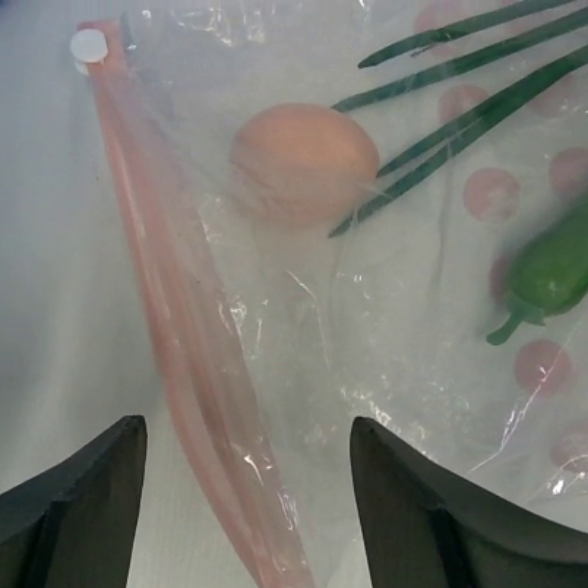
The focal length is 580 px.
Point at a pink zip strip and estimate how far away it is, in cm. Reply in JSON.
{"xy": [196, 381], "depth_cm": 24.2}
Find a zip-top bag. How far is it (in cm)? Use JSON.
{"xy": [394, 337], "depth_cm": 24.5}
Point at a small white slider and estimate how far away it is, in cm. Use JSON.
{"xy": [88, 46], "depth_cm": 25.0}
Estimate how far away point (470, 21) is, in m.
0.26
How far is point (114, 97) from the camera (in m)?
0.25
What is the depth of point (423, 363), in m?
0.24
